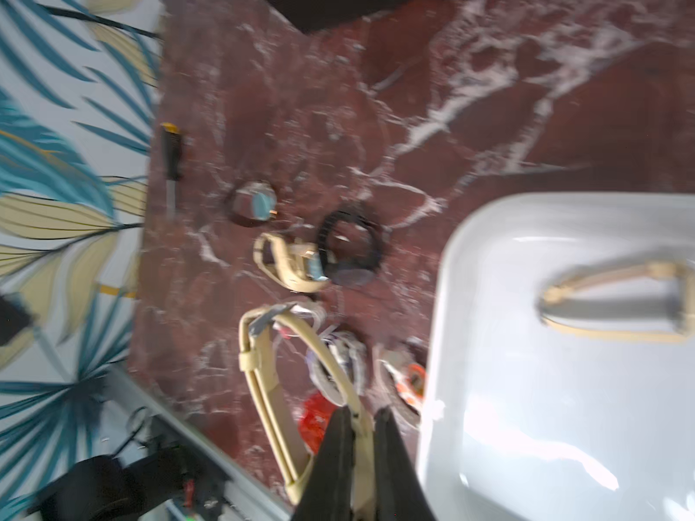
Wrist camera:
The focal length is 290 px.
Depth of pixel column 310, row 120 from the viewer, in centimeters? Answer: 34.4 centimetres.
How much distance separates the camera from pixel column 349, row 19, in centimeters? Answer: 31.0 centimetres.
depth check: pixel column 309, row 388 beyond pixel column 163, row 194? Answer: No.
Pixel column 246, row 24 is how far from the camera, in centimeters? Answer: 41.6 centimetres.
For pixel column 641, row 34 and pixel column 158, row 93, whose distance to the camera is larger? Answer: Pixel column 158, row 93.
